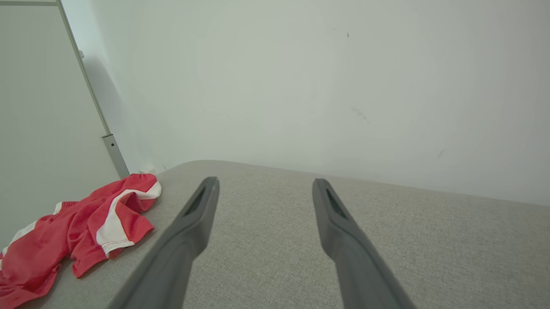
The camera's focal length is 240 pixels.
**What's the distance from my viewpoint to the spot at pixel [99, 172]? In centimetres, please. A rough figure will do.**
102 cm

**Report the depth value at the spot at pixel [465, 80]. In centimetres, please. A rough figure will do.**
41 cm

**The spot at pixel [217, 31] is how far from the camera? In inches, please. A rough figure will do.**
25 in

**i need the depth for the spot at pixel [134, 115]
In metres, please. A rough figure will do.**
1.06 m

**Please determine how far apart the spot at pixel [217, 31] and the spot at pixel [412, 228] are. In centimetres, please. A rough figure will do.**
64 cm

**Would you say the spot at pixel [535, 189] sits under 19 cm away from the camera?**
nope

